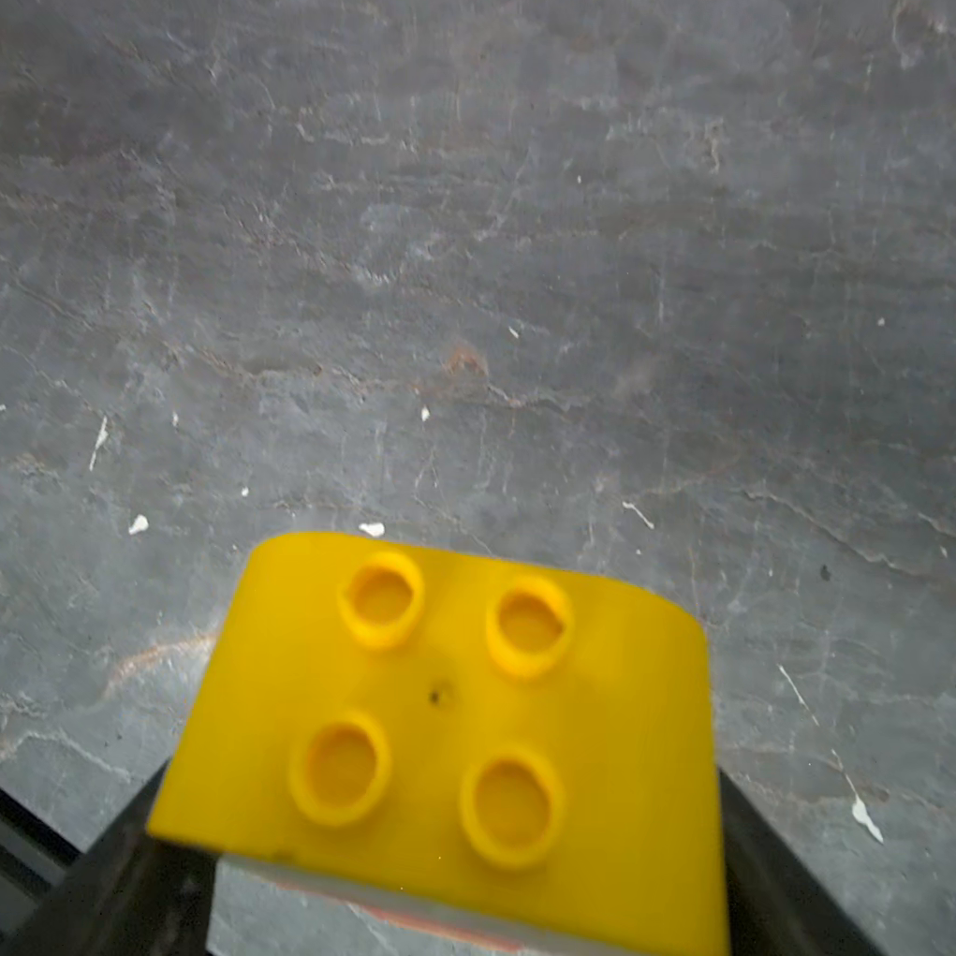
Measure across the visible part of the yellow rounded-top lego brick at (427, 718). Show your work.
Physical span ~ 5.7 cm
Endpoints: (209, 664), (716, 790)
Span in pixels = sqrt((716 - 209)**2 + (790 - 664)**2) = 522 px
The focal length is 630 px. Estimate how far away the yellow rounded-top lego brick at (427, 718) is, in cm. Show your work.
Depth = focal length * physical span / span in pixels = 630 * 5.7 / 522 = 6.9 cm
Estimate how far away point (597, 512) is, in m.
0.269
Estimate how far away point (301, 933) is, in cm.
27.2
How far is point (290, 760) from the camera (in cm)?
6.4
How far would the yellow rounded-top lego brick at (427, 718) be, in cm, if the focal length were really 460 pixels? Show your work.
Depth = focal length * physical span / span in pixels = 460 * 5.7 / 522 = 5.0 cm
